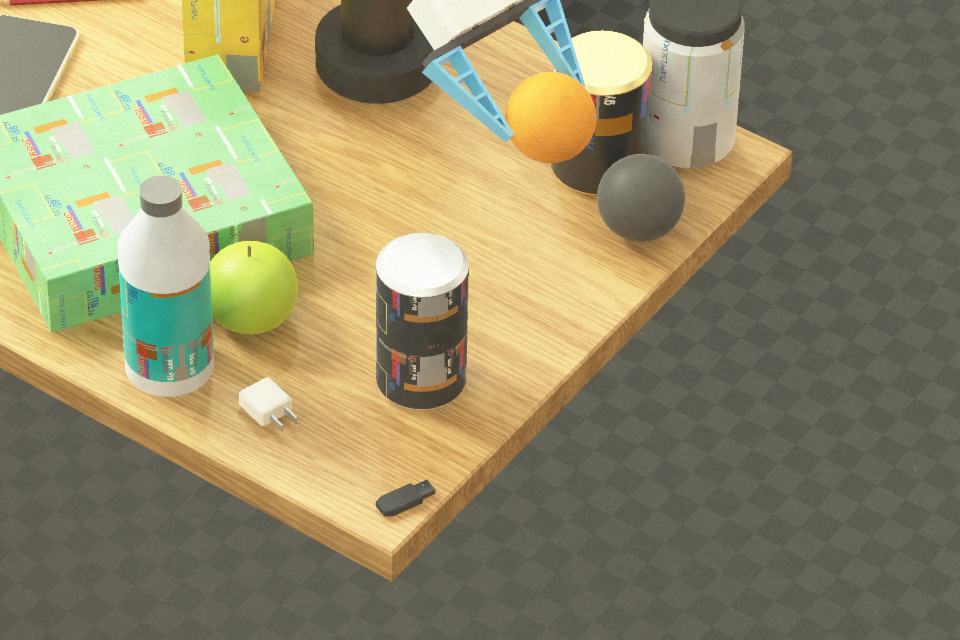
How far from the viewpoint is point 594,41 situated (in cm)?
299.4

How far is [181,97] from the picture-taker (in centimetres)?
302.4

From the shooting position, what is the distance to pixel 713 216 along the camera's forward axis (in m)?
3.02

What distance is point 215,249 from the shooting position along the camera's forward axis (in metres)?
2.93

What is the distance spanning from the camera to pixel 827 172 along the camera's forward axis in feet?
14.23

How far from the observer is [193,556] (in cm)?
391.2

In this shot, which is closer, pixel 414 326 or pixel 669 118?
pixel 414 326

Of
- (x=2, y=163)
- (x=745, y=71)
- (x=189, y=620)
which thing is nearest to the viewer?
(x=2, y=163)

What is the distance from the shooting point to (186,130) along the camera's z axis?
2997 millimetres

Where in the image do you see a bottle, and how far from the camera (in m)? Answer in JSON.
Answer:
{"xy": [166, 294], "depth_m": 2.797}

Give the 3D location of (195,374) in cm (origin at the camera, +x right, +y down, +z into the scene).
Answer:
(-20.7, 4.0, 286.4)

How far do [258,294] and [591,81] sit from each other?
30.6 centimetres

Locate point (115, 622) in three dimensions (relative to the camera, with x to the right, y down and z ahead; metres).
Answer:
(-0.356, 0.295, 3.848)

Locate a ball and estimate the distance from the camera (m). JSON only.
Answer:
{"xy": [641, 198], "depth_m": 2.949}

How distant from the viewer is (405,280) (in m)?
2.79

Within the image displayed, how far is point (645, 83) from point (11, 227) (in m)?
0.49

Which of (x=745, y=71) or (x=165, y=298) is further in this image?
(x=745, y=71)

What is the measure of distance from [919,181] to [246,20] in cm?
143.5

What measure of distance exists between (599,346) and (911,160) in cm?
150.2
